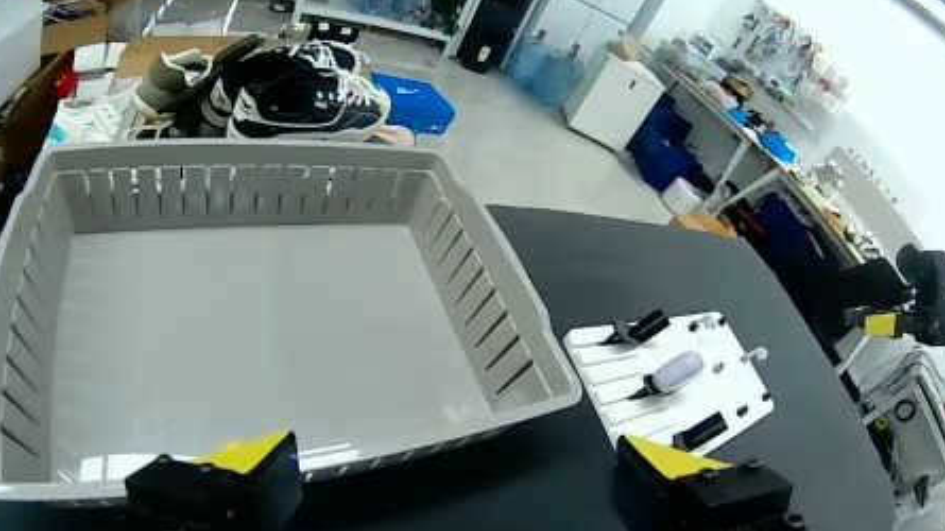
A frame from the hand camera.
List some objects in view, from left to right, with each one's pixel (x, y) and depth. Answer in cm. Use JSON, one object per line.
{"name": "black sneaker", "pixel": [266, 66], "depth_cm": 55.2}
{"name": "black sneaker", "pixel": [306, 105], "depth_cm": 56.4}
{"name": "blue box", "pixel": [419, 107], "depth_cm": 138.2}
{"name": "white cabinet", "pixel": [614, 96], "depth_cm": 268.2}
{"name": "white plastic container", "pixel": [680, 196], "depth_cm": 266.9}
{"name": "cardboard box", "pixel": [697, 221], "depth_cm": 234.6}
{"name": "white pegboard plate", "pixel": [731, 385], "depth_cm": 44.7}

